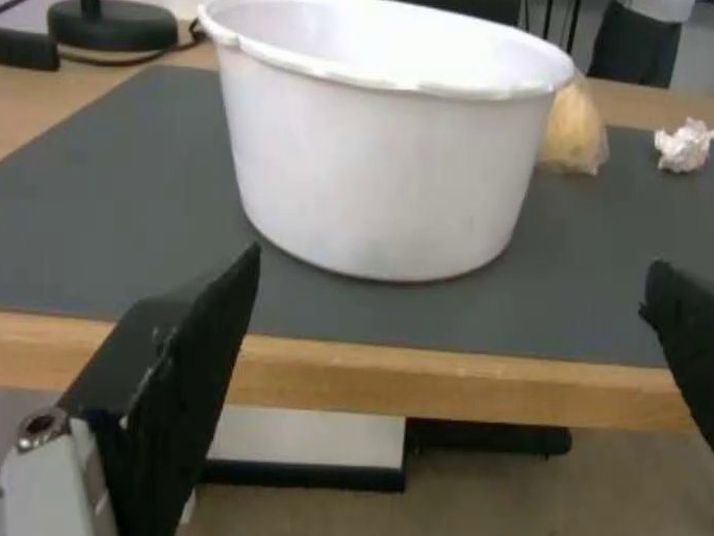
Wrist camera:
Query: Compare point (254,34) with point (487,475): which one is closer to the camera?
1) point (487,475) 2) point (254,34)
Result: 2) point (254,34)
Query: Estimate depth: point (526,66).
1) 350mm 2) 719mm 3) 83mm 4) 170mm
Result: 1) 350mm
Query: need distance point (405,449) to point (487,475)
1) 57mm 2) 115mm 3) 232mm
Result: 3) 232mm
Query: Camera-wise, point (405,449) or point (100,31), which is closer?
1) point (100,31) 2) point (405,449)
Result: 1) point (100,31)
